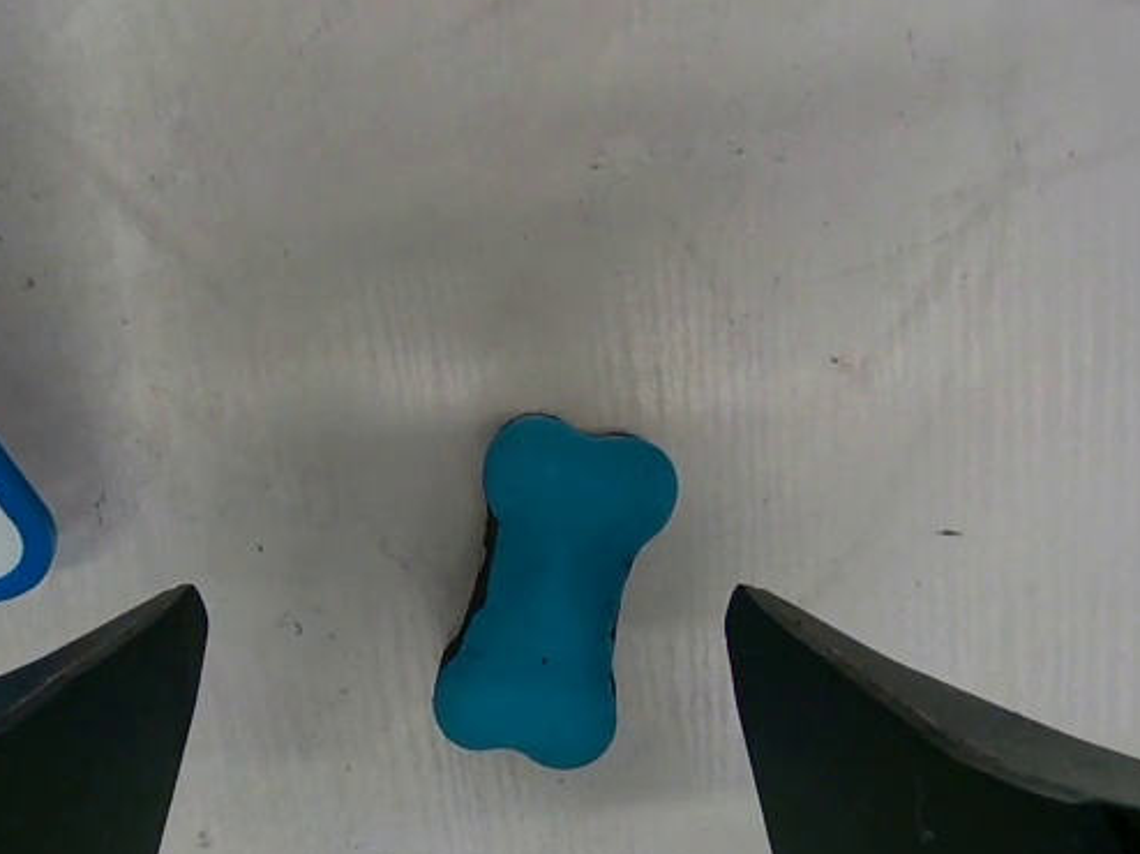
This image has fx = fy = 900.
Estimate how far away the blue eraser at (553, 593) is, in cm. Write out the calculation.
Real size ≈ 6.8 cm
Edge pixels: (518, 750), (590, 435)
Size in pixels = sqrt((590 - 518)^2 + (750 - 435)^2) = 323 px
Distance = focal length * real size / size in pixels = 900 * 6.8 / 323 = 18.9 cm
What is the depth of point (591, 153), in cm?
19.0
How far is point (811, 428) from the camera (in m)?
0.196
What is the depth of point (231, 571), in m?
0.209
